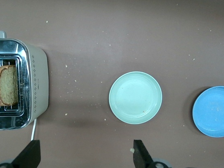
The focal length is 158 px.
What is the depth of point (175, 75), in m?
0.60
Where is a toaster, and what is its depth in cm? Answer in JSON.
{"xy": [37, 81], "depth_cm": 46.5}
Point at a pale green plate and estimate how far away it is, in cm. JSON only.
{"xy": [134, 97], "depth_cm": 59.8}
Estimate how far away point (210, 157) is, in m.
0.63
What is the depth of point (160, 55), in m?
0.59
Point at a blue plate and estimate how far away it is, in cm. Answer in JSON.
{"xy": [212, 111], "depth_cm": 60.3}
